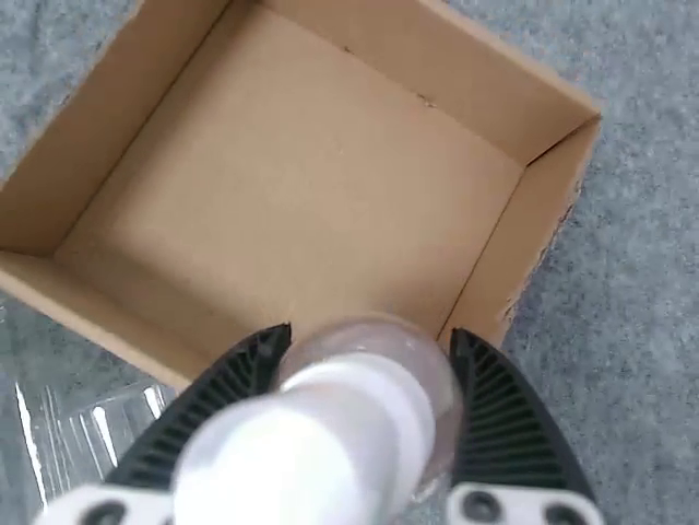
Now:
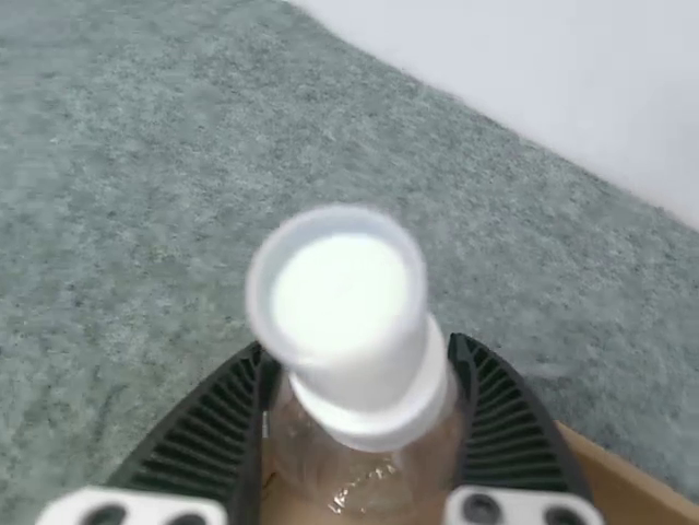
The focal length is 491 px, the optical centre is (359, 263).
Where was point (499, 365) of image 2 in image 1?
on the gripper
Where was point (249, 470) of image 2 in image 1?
on the gripper
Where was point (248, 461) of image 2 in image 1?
on the gripper
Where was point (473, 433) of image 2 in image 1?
on the gripper
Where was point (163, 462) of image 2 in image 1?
on the gripper
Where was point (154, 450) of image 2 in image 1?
on the gripper
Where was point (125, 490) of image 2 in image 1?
on the gripper
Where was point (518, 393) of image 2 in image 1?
on the gripper
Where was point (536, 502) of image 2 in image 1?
on the gripper
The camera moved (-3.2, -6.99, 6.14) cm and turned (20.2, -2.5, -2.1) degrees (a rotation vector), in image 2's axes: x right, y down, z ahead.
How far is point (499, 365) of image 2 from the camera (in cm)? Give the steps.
Same point in image 1: it moves with the camera, so can't triangulate
Estimated depth: about 11.9 cm
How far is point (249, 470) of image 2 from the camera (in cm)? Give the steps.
Same point in image 1: it moves with the camera, so can't triangulate
Estimated depth: about 9.3 cm
